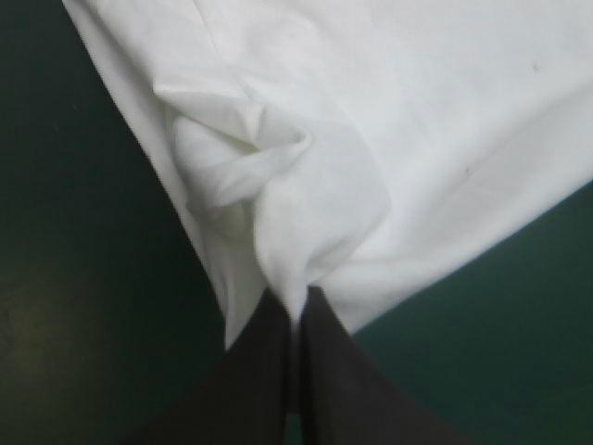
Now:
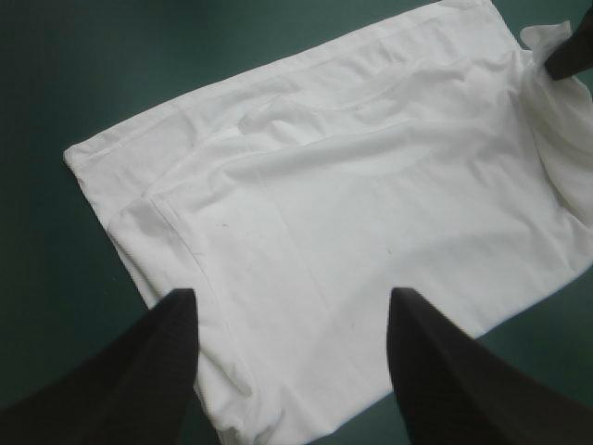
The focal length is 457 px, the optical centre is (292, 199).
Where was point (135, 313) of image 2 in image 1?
[106, 171]
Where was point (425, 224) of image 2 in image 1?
out of view
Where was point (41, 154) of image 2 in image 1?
out of view
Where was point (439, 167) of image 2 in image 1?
out of view
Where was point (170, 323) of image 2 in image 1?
on the gripper
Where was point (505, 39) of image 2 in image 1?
out of view
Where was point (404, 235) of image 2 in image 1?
out of view
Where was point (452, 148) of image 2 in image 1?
out of view
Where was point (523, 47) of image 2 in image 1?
out of view
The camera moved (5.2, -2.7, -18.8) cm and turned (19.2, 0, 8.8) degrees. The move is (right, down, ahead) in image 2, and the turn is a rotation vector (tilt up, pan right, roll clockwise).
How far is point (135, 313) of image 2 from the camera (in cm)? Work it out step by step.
Same point in image 1: (106, 171)
Lens distortion: small
With the camera's turn undone = (106, 171) rotated by (-19.2, 0, -8.8) degrees = (107, 358)
Disparity in y = 358 − 313 = 45 px
Pixels from centre = 358 − 199 = 159 px
Depth = (focal length × move down − pixels from centre × move ahead) / disparity = (457 × (-2.7) − 159 × (-18.8)) / 45 = (-1233.9 − (-2989.2)) / 45 = 1755.3 / 45 = 39.0 cm
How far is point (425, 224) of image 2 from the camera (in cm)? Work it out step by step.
Same point in image 1: out of view, so can't triangulate
Depth by eye ≈ 44.7 cm
